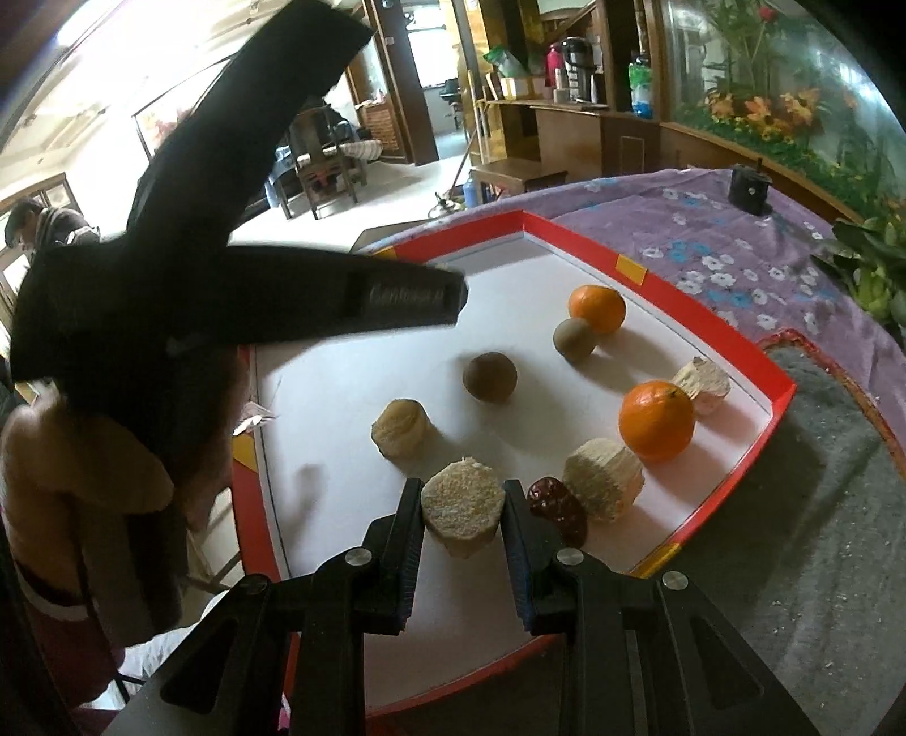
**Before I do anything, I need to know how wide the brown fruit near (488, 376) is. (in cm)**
2.3 cm

